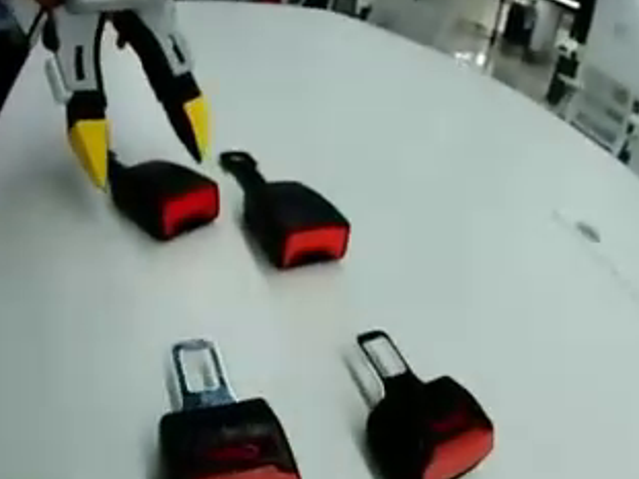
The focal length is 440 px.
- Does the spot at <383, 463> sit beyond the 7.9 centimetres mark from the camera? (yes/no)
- Yes
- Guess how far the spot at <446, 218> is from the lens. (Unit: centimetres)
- Approximately 37.8 centimetres
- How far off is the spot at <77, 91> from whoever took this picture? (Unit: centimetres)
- Approximately 24.2 centimetres
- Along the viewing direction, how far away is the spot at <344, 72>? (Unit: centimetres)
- Approximately 72.9 centimetres
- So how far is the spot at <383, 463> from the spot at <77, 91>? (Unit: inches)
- Approximately 11.1 inches
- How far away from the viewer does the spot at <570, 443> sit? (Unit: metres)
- Approximately 0.212 metres
